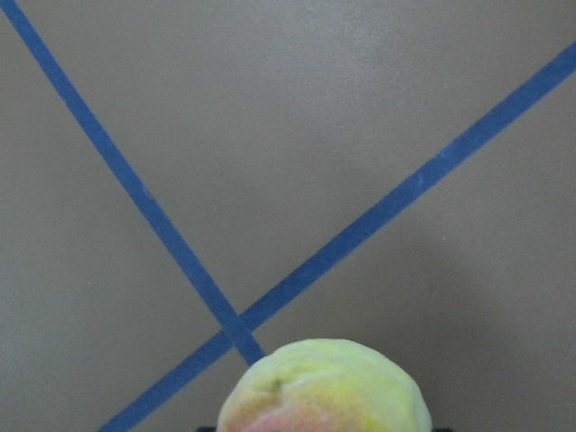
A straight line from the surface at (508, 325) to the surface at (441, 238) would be 0.04 m long.
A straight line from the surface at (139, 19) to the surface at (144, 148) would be 0.08 m long.
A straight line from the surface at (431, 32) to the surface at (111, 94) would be 0.17 m long.
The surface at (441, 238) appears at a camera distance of 0.18 m.
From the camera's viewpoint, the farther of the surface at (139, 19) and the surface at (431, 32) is the surface at (139, 19).
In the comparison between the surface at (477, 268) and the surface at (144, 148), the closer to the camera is the surface at (477, 268).
